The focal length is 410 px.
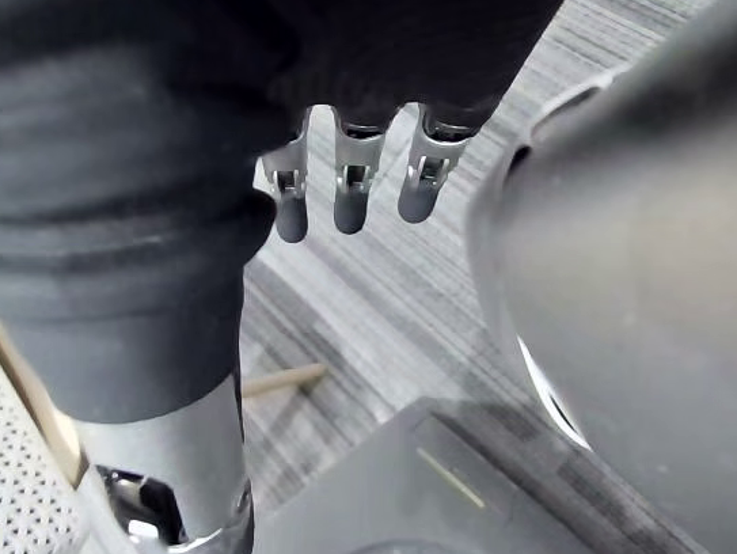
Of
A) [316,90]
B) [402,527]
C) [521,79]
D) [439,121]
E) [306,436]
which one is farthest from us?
[306,436]

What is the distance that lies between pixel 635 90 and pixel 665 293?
0.036 metres

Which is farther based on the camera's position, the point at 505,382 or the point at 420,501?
the point at 505,382

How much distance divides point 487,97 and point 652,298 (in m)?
0.052

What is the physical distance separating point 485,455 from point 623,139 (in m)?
0.600

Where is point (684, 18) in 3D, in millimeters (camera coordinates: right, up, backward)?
(378, 310, -521)

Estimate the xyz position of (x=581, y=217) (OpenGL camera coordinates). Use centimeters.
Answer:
(3.9, 1.1, -8.0)

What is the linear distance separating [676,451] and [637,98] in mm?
61

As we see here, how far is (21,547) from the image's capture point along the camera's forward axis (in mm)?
220

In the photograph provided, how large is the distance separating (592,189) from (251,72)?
2.48 inches

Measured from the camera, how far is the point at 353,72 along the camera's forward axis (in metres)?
0.067

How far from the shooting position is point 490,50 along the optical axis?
2.87 inches

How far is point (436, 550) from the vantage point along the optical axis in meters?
0.361

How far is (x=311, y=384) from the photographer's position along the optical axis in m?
0.704

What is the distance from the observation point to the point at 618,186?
0.075 metres

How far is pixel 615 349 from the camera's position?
0.252 ft

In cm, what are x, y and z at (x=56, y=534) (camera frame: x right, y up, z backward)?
(-19.3, -16.0, -23.8)

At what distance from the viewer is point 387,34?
0.062 meters

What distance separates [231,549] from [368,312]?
0.595 meters

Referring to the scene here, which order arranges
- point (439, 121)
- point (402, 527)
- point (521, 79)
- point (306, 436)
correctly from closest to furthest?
1. point (439, 121)
2. point (402, 527)
3. point (521, 79)
4. point (306, 436)

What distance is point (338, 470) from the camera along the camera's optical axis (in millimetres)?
390

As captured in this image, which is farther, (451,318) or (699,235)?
(451,318)

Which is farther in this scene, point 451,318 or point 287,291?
point 287,291
